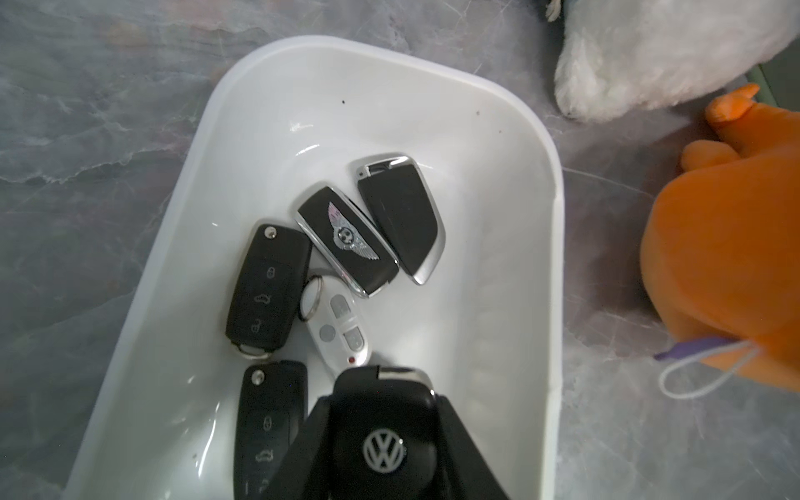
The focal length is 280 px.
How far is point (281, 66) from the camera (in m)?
0.134
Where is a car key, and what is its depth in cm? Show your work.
Location: (386, 437)
Edges: (329, 433), (438, 433)
Span in pixels = 438 - 329 = 109 px
Physical span ≈ 3.0 cm
Depth = focal length * physical span / span in pixels = 280 * 3.0 / 109 = 7.7 cm
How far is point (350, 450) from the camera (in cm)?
7.6
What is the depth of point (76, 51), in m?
0.189
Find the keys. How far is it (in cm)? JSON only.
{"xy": [346, 233], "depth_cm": 16.2}
